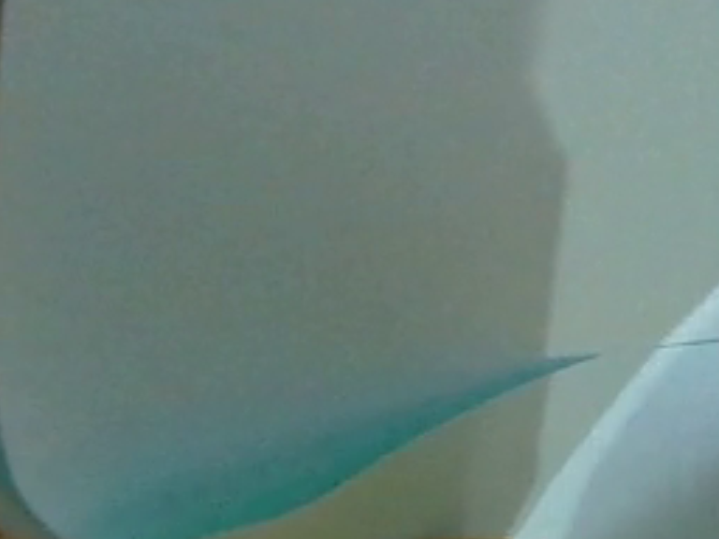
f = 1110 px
[request] Would you say the surface at x=209, y=318 lies more than 10 cm from where the camera is? (yes/no)
[reply] No
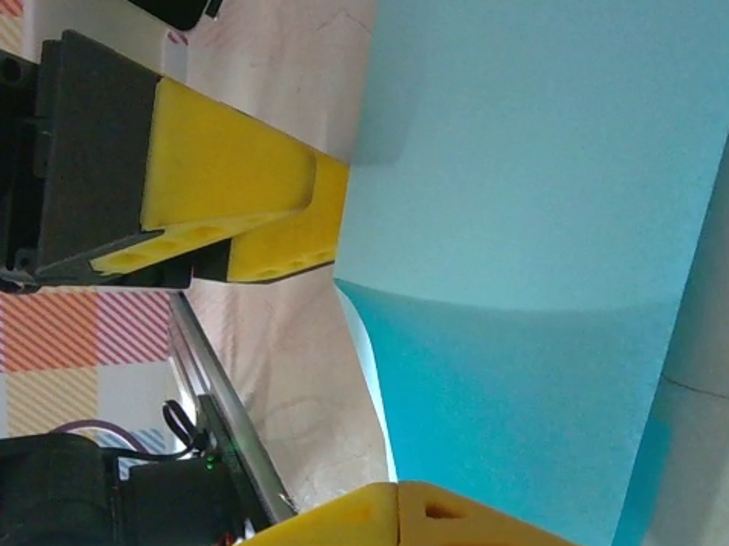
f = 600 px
[request] Would you say the surface at x=130, y=225 lies more than 18 cm from where the camera is? (yes/no)
[reply] No
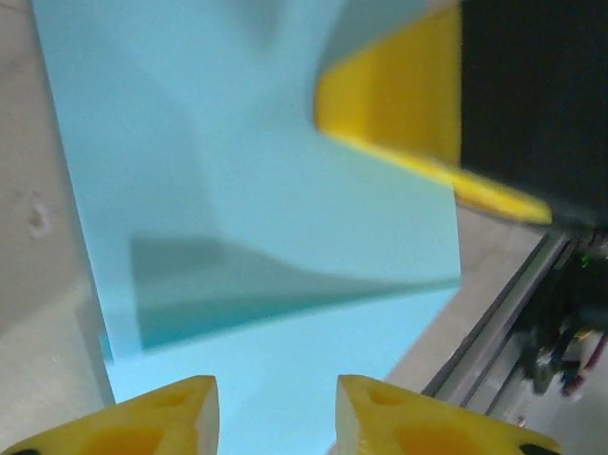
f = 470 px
[request] Would you say the surface at x=459, y=357 lies more than 10 cm from where the camera is? (yes/no)
[reply] Yes
